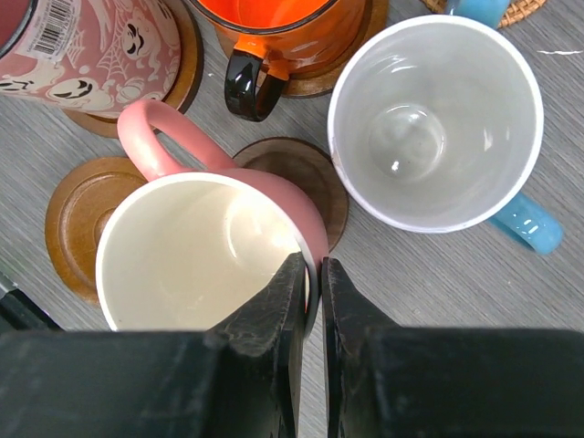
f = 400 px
> Is point (245, 243) nearer than 17 in to the camera or not?
yes
> Estimate the true distance between point (346, 320) and point (220, 157). (in inches)
4.4 in
> How much more remote from the camera is point (357, 204) than point (220, 157) in inches?
3.4 in
